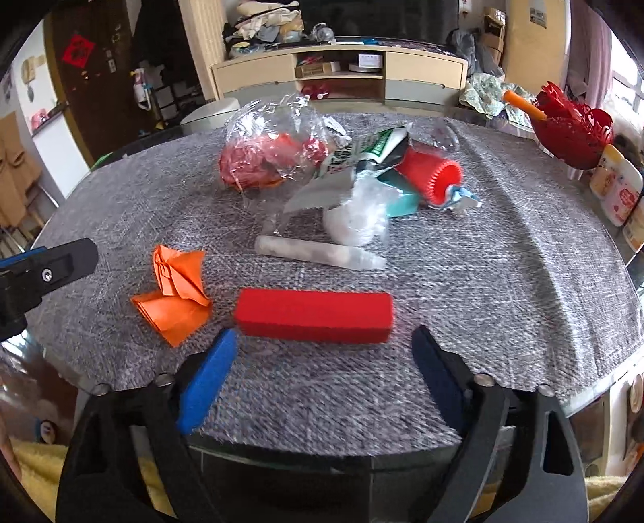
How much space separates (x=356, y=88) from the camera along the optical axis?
50.81 inches

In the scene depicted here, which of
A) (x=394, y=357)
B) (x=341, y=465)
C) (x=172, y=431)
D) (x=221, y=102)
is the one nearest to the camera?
(x=172, y=431)

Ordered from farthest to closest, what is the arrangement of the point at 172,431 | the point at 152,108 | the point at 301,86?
1. the point at 152,108
2. the point at 301,86
3. the point at 172,431

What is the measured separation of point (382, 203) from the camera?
0.13m

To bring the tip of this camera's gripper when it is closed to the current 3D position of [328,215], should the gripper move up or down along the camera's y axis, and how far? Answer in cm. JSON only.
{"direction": "up", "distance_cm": 6.5}

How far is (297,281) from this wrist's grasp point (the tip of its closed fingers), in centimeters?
3.8

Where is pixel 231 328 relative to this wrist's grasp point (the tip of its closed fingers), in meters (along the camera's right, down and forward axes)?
(-0.054, 0.001, 0.006)

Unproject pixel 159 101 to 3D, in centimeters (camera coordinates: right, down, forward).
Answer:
(-134.8, -136.5, 139.2)

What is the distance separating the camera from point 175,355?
12.4 cm

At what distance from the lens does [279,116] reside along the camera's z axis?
0.16 meters

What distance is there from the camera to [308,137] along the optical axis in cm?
17.5

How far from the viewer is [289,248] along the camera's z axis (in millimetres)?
159

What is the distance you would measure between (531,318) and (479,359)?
5.4 centimetres

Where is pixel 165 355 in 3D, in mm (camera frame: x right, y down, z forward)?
(-97, 56, 125)

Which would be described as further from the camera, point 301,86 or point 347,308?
point 301,86

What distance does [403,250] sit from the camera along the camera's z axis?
16.0cm

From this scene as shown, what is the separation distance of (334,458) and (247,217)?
17.9 cm

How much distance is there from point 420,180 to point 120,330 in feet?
0.81

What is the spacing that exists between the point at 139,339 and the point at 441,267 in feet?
0.69

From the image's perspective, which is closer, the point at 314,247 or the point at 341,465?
the point at 341,465

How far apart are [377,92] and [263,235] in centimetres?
157.7

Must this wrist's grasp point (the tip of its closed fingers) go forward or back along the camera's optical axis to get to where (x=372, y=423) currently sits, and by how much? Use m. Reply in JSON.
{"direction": "back", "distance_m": 0.030}

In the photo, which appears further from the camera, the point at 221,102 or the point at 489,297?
the point at 221,102

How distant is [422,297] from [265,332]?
91mm

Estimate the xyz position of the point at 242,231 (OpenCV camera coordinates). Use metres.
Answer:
(-0.061, -0.026, 0.183)

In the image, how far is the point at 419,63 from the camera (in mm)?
935

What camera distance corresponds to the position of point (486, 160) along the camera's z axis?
22.9cm
